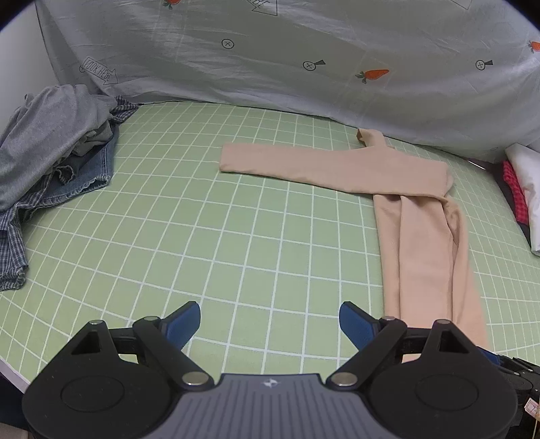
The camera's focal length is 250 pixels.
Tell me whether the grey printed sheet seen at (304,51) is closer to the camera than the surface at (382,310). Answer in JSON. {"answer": false}
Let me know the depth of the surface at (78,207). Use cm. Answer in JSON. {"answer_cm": 32.8}
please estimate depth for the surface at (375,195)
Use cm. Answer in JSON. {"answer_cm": 37.3}
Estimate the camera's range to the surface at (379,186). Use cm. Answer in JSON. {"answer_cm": 37.5}
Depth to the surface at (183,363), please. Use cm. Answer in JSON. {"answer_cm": 6.6}
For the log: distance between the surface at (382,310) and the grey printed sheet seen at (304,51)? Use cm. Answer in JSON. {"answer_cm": 50.7}
